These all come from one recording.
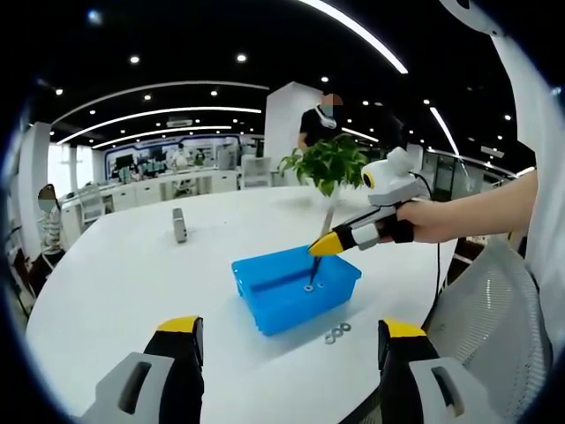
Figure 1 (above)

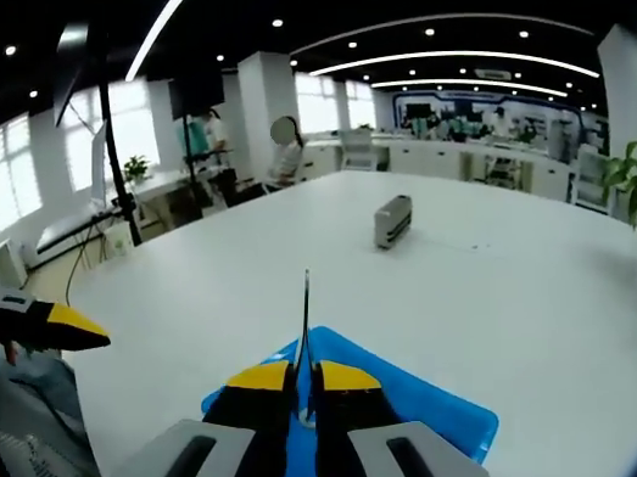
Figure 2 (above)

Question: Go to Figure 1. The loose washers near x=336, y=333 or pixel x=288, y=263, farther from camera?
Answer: pixel x=288, y=263

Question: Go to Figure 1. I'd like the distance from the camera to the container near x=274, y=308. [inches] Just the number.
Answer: 7.7

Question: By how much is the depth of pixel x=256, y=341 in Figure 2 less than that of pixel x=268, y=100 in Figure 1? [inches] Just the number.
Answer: 119.1

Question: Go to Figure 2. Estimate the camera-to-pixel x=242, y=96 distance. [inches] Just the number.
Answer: 152.7

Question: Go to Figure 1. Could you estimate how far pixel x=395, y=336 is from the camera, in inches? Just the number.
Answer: 3.1

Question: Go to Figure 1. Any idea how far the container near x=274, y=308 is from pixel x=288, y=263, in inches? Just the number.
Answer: 5.3

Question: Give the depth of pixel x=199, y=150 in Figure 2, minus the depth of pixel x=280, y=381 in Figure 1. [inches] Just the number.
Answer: 57.6

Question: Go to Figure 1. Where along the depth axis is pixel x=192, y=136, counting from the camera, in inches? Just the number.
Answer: 177.4

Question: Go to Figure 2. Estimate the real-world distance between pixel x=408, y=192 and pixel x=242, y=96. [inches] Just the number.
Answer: 165.6

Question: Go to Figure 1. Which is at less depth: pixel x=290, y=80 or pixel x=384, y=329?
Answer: pixel x=384, y=329

